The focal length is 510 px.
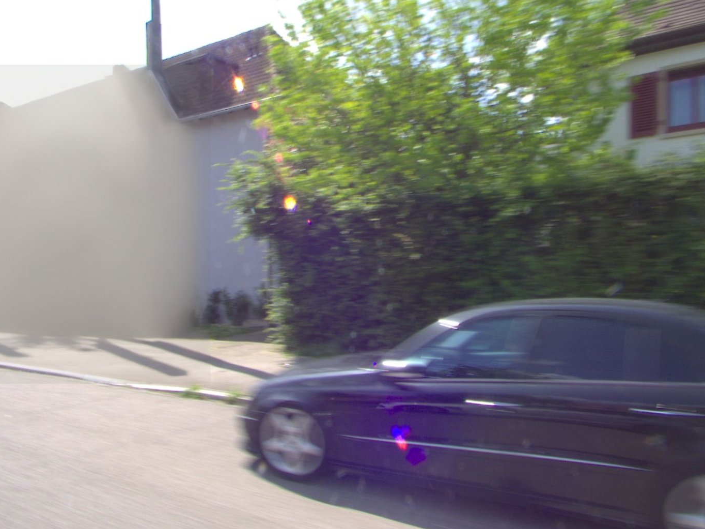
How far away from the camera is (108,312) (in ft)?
51.8

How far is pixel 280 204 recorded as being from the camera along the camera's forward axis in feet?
37.6

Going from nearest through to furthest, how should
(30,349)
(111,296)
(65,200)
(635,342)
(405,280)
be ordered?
(635,342) → (405,280) → (30,349) → (111,296) → (65,200)

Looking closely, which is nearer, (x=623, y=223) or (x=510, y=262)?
(x=623, y=223)

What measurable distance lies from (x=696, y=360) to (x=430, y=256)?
267 inches

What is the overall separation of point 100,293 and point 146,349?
5.08 meters

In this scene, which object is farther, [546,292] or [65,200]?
[65,200]

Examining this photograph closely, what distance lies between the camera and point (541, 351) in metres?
3.21

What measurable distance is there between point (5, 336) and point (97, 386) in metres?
8.99

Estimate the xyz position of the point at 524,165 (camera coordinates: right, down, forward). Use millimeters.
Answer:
(2972, -1635, 8945)

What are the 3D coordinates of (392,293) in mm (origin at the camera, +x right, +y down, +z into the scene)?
(779, 550, 9918)

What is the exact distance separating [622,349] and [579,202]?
5898 mm

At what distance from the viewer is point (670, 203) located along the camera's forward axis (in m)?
8.10

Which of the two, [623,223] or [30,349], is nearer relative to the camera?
[623,223]

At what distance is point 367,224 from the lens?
35.9ft

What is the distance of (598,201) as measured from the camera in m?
8.52

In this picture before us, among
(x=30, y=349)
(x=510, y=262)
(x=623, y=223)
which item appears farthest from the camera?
(x=30, y=349)

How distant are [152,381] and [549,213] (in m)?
7.26

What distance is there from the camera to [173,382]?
7958 millimetres

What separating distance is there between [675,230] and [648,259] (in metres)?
0.56

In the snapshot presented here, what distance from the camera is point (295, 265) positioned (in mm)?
11078

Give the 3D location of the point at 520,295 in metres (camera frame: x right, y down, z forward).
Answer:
(2.75, 0.49, 8.36)

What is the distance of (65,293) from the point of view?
16067 mm
